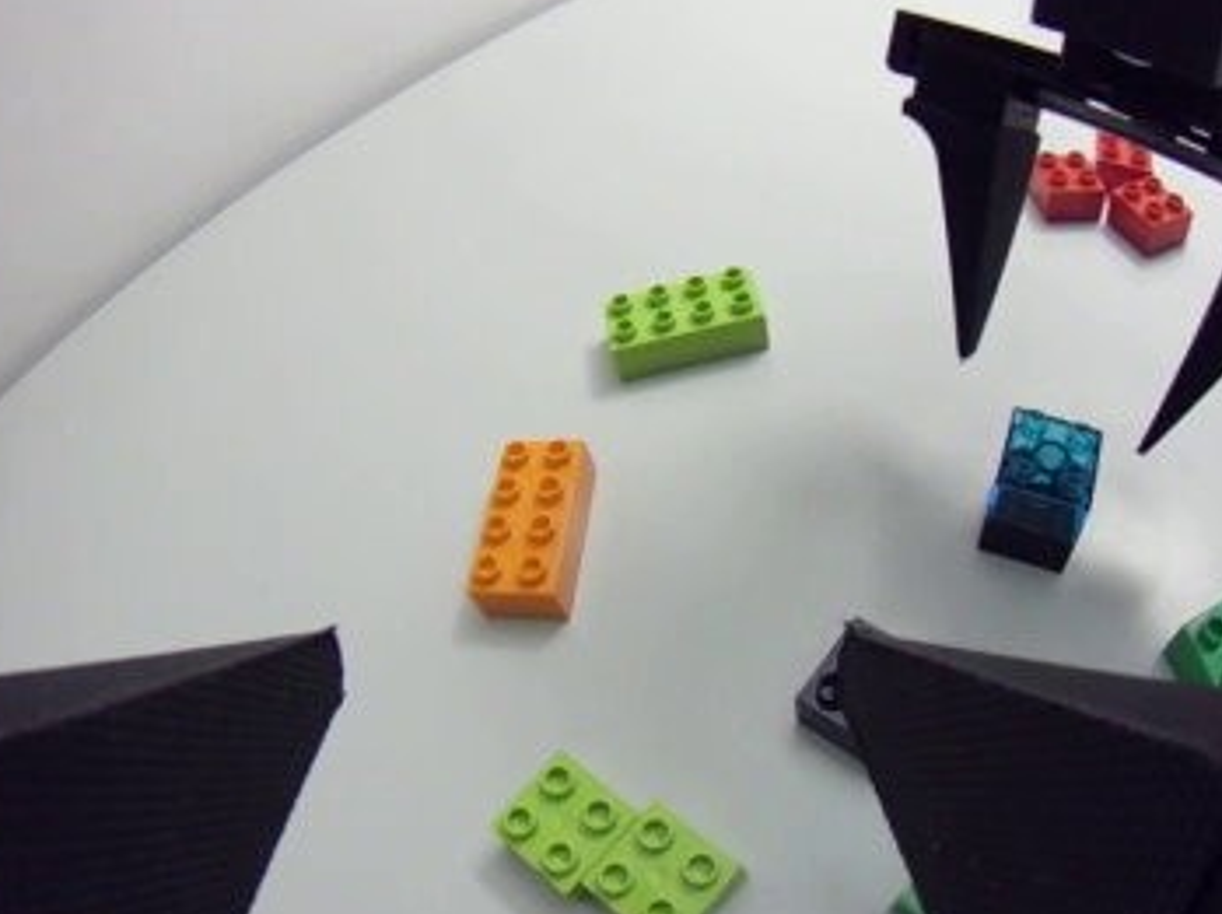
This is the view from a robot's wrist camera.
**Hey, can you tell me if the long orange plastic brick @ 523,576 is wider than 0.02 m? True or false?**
True.

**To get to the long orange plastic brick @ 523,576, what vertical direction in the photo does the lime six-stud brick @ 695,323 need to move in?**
Down.

